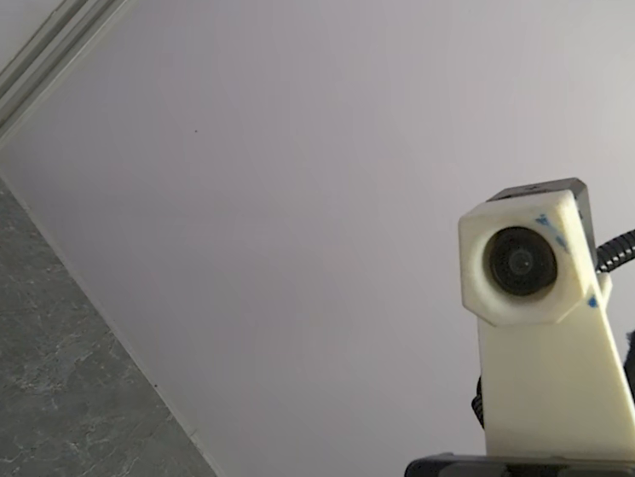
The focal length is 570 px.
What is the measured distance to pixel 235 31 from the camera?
718 millimetres

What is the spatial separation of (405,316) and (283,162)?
0.720 feet

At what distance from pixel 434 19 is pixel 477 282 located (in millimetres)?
549

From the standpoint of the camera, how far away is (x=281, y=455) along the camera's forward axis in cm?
69.2

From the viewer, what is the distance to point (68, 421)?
572 millimetres

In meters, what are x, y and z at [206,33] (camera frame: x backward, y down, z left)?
(-0.730, -0.224, 0.119)

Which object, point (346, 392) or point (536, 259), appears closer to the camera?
point (536, 259)

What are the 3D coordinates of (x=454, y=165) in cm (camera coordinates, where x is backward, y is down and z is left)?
(-63.3, -7.7, -16.0)

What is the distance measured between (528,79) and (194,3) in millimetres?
403

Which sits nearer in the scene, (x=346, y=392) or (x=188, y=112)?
(x=346, y=392)

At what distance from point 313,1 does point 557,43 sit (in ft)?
0.93

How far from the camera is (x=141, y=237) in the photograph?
2.469ft

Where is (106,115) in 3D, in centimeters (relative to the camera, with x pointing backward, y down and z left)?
(-77.1, -13.7, 24.0)

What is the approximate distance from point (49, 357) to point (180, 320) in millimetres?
155

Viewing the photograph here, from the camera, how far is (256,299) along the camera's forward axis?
0.70m

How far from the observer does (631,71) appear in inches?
22.51

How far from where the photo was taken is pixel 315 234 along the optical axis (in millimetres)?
683

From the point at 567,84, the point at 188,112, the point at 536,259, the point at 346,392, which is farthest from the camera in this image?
the point at 188,112

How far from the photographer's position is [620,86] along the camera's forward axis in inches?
22.65

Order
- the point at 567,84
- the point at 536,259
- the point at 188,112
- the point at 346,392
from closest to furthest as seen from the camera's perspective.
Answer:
1. the point at 536,259
2. the point at 567,84
3. the point at 346,392
4. the point at 188,112

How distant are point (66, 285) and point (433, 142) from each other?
0.43 meters

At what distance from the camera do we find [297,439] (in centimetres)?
68.6
